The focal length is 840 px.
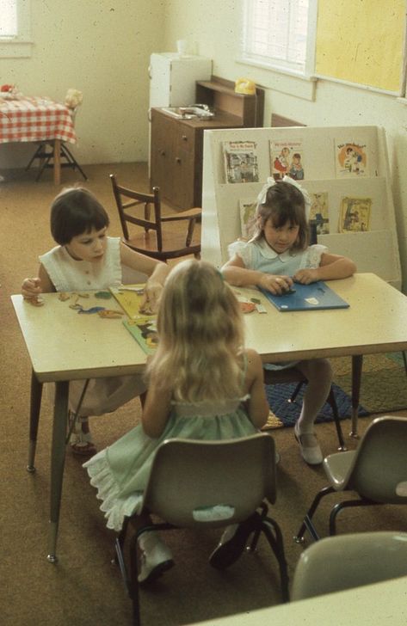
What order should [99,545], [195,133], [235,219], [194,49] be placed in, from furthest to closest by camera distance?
[194,49], [195,133], [235,219], [99,545]

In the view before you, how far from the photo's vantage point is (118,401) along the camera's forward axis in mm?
2650

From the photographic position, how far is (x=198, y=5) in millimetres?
6891

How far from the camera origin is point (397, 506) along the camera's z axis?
274 cm

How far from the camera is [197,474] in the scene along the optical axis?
6.18ft

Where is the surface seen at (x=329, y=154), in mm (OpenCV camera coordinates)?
(642, -811, 4285)

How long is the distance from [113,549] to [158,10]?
20.4 feet

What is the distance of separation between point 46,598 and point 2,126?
16.5 feet

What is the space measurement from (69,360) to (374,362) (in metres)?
2.10

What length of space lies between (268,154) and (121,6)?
4042 mm

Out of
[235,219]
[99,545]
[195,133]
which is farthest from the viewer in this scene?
[195,133]

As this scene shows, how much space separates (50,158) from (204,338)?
583 cm

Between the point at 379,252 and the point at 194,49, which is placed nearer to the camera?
the point at 379,252

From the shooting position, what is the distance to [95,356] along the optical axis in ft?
7.13

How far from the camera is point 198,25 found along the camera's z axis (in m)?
6.93

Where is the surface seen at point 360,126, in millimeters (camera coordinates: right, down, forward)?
(812, -966, 4348)

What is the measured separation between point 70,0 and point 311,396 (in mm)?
5563

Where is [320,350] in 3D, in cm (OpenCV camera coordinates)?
(32, 10, 228)

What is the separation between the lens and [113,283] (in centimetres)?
280

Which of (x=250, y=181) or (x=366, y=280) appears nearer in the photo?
(x=366, y=280)

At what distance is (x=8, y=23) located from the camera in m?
7.21

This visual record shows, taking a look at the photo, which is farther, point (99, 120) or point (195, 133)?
point (99, 120)

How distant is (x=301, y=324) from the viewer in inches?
96.0
